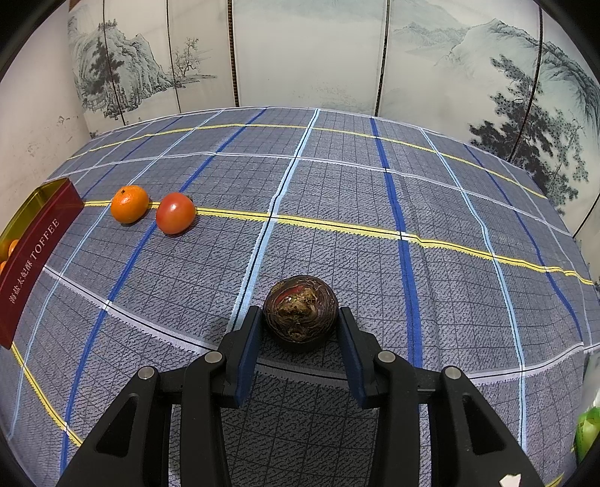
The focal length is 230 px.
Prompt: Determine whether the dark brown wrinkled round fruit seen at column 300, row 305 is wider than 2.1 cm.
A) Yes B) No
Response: A

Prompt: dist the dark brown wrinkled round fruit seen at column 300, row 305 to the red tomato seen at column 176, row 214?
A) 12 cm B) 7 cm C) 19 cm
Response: A

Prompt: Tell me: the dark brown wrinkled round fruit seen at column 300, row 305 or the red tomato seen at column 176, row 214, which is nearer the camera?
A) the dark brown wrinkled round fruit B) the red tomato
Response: A

